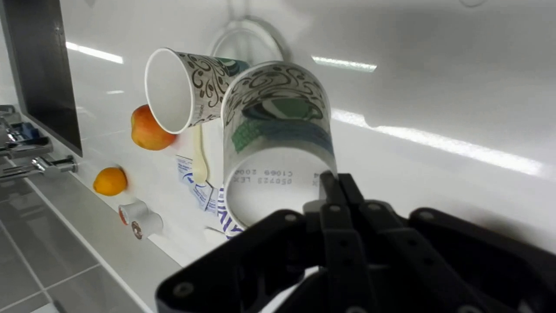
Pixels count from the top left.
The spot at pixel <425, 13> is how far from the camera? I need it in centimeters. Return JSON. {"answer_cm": 26.8}
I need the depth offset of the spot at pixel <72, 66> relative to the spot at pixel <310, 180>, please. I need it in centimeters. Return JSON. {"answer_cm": 62.0}
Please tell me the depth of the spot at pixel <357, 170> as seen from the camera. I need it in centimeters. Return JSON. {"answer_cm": 35.0}
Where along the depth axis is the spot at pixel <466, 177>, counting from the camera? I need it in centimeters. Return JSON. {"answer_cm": 28.3}
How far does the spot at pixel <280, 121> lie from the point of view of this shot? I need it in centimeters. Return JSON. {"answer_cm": 17.1}
